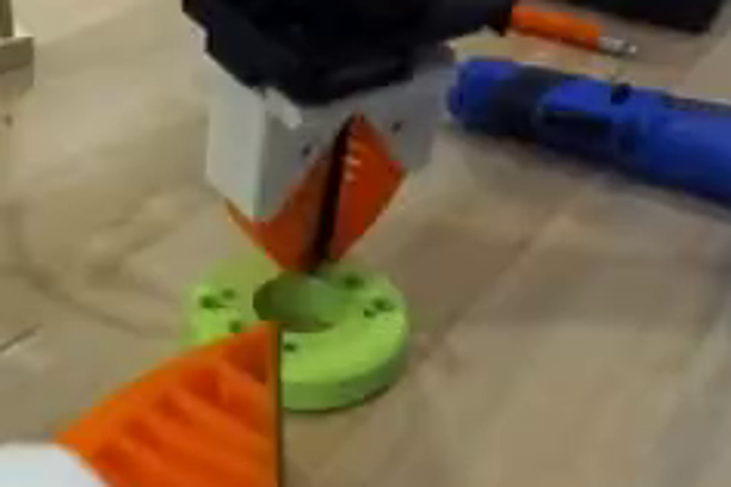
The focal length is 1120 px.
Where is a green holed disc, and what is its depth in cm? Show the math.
Position in the image: (334, 306)
Endpoints: (190, 328), (405, 343)
Size in pixels = sqrt((405 - 190)**2 + (343 - 328)**2) = 216 px
Physical size ~ 8.4 cm
Distance from the camera = focal length * physical size / size in pixels = 1120 * 8.4 / 216 = 43.6 cm
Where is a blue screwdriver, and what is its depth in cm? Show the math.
Position in the image: (717, 152)
Endpoints: (665, 187), (685, 99)
Size in pixels = sqrt((685 - 665)**2 + (187 - 99)**2) = 90 px
Physical size ~ 4.5 cm
Distance from the camera = focal length * physical size / size in pixels = 1120 * 4.5 / 90 = 56.0 cm
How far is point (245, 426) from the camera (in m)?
0.17
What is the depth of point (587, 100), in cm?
58.3
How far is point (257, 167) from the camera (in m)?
0.40
